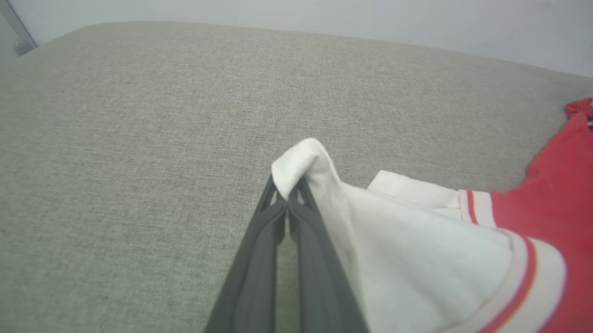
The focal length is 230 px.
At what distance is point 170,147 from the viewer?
0.16m

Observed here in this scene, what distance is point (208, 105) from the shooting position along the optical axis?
19.2 cm

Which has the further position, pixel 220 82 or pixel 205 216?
pixel 220 82

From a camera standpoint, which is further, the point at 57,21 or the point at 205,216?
the point at 57,21

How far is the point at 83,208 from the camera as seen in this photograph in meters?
0.13

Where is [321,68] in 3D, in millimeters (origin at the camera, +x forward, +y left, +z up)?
(250, -27, 100)

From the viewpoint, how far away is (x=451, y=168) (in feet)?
0.55

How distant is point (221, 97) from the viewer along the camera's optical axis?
7.90 inches

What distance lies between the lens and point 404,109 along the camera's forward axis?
0.21m

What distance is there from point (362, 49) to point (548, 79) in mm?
270

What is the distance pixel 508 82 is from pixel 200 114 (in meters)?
0.36

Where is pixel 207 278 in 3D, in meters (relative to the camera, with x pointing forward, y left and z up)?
(0.113, 0.046, -0.061)

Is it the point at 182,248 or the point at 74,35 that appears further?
the point at 74,35

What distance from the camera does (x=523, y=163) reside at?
0.18m

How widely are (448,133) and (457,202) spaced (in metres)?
0.07

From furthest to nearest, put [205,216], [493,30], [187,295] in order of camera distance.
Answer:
1. [493,30]
2. [205,216]
3. [187,295]

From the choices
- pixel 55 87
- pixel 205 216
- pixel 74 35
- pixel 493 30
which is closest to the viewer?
pixel 205 216

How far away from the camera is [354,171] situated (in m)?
0.16

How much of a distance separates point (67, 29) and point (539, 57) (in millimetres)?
1213

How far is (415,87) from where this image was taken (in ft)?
0.78

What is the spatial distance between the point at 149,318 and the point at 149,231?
4.3 cm

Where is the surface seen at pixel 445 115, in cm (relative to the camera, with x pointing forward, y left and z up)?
(20.9, -13.9, 4.1)

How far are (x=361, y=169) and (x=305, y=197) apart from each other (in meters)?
0.09
